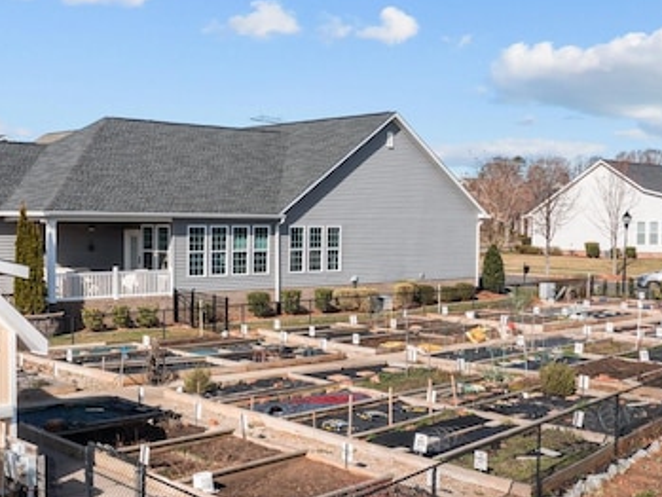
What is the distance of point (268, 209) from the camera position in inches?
1374

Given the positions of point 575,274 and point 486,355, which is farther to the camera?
point 575,274

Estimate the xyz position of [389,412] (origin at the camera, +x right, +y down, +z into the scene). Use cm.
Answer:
(112, 314, 1642)

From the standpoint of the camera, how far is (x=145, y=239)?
3321 cm

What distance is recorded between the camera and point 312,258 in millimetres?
36777

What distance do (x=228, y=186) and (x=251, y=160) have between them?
3.14 m

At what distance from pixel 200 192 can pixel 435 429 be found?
65.8ft

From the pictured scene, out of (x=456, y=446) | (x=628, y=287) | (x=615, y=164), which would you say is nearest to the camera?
(x=456, y=446)

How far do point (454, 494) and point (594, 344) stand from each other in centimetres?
1621

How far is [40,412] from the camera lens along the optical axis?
1758 cm

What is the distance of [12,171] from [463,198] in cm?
2148

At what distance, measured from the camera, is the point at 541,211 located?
7229 centimetres

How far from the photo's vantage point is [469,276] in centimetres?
4362

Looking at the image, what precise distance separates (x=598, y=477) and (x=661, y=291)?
108 ft

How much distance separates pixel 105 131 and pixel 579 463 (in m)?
26.1

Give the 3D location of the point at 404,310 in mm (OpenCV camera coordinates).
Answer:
(2941, 2468, 34452)

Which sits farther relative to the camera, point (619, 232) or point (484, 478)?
point (619, 232)

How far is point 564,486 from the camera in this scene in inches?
514

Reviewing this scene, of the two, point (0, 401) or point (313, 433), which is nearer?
point (0, 401)

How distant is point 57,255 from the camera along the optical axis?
3220cm

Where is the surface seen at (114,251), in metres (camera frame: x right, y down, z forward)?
(-8.65, 0.11, 34.05)

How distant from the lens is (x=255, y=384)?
20.6 metres

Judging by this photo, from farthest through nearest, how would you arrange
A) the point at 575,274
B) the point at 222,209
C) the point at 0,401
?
the point at 575,274 → the point at 222,209 → the point at 0,401
